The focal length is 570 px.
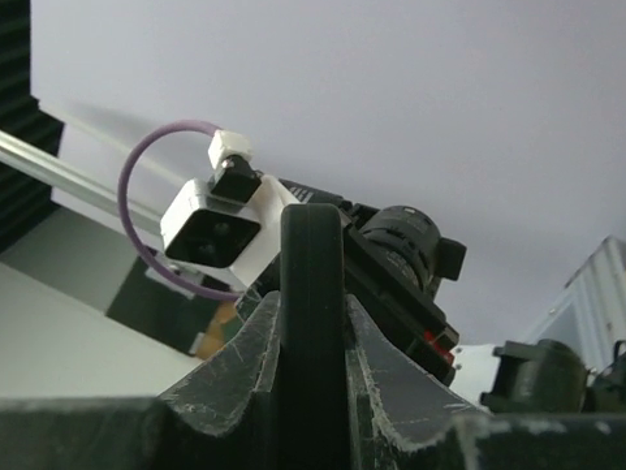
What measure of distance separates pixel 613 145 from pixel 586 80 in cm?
9.0

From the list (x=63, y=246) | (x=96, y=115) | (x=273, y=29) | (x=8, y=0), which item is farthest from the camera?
(x=63, y=246)

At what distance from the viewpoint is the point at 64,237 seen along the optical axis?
147.51 inches

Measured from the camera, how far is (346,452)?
0.10 meters

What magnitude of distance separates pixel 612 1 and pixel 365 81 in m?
0.29

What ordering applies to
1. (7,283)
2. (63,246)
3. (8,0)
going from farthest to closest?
(63,246) > (7,283) > (8,0)

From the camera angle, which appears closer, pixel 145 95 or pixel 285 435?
pixel 285 435

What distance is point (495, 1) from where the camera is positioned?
620mm

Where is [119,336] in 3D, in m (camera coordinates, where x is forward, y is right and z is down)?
(3.181, -1.089, 0.570)

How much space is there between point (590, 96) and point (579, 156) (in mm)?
77

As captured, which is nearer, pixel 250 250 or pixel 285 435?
pixel 285 435

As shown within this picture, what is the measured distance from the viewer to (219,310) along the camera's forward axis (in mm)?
1338

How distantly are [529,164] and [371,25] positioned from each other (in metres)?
0.26

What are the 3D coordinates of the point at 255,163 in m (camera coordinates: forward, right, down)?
(0.883, -0.089, -0.111)

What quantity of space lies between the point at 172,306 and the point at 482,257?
772mm

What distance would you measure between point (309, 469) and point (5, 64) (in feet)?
10.86

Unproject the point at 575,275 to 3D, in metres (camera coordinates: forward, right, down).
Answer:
(0.782, 0.367, 0.056)

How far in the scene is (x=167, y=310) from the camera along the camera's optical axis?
4.306ft

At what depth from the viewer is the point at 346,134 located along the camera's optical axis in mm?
784

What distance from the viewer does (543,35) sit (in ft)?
2.05

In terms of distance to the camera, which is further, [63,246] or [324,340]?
[63,246]

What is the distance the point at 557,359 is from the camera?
48.7 centimetres

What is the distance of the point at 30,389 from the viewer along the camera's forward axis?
279.6cm
